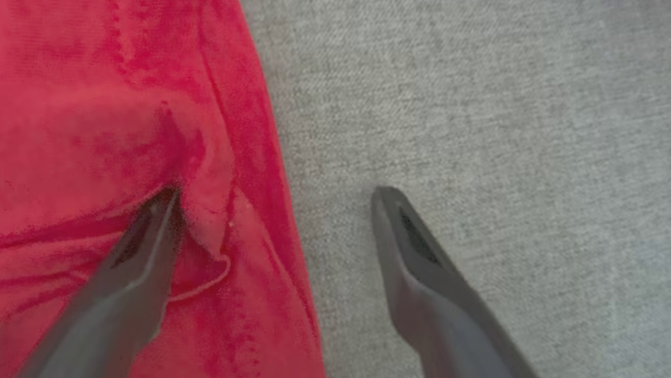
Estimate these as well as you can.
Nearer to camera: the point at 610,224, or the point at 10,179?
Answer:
point at 10,179
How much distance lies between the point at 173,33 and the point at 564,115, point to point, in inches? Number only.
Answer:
3.8
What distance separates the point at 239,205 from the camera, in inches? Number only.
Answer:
4.1
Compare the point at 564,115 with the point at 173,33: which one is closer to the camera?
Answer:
point at 173,33
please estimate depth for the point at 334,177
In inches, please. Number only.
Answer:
4.3
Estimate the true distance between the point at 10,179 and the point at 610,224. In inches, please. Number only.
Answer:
5.4
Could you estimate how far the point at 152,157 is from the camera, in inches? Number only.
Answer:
3.7
